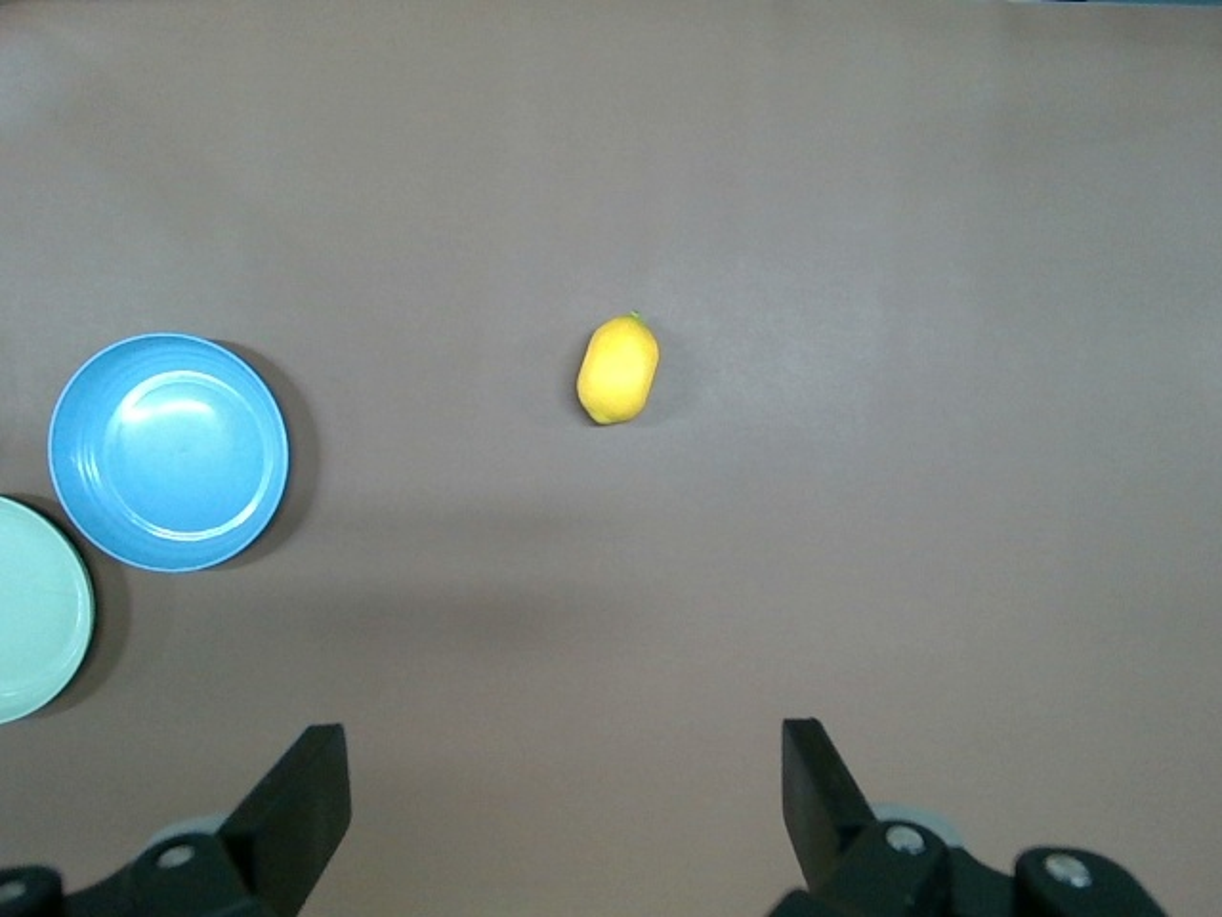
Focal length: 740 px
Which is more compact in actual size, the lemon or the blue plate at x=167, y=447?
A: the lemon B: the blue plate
A: the lemon
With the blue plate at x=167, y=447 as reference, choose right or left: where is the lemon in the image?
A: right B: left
A: right
